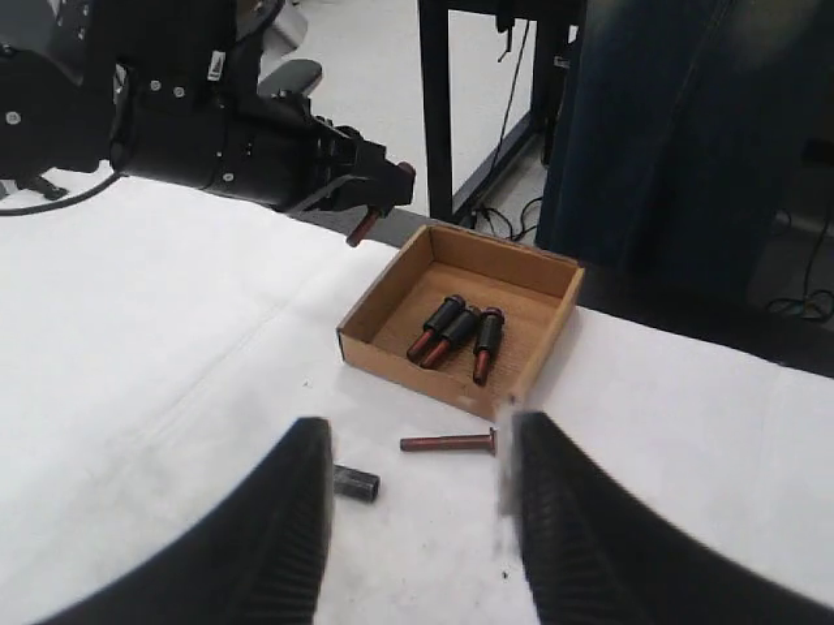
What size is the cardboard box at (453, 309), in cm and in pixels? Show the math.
True size ≈ 15.5 cm
Edge pixels: (378, 280), (551, 348)
Size in the image = sqrt((551 - 378)^2 + (348 - 280)^2) = 186 px
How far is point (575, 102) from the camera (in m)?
1.09
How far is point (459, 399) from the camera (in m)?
0.48
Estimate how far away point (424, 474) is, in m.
0.45
